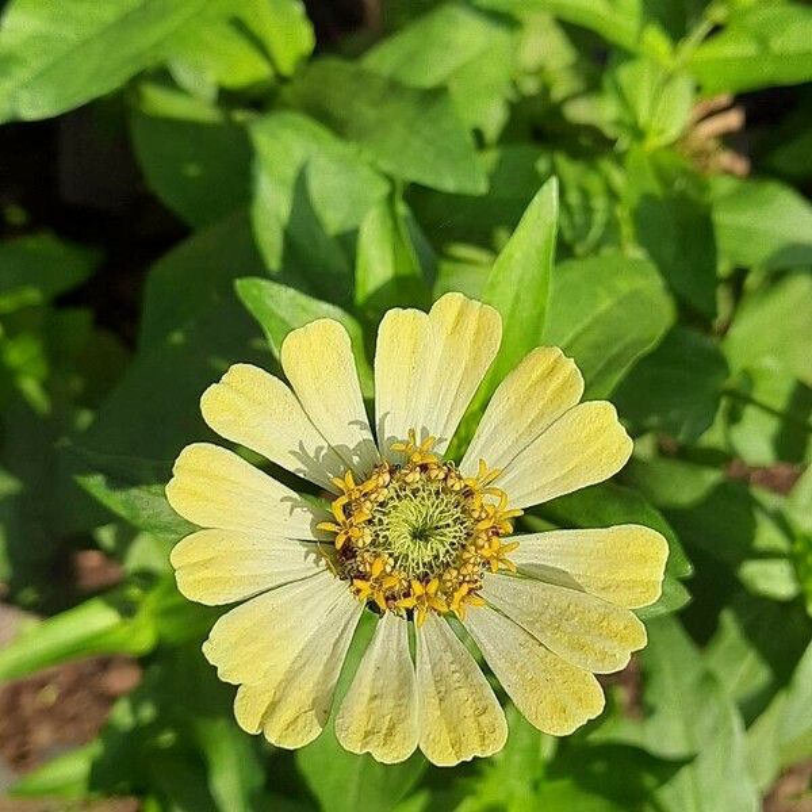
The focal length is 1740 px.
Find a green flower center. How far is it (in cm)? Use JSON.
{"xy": [421, 527], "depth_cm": 21.1}
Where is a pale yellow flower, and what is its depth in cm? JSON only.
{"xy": [410, 542], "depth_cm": 21.1}
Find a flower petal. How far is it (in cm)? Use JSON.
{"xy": [435, 367], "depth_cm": 20.5}
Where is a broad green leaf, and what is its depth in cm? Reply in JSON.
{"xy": [182, 347], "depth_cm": 27.7}
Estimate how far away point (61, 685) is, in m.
0.34
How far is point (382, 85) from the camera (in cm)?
26.1
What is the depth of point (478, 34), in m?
0.28
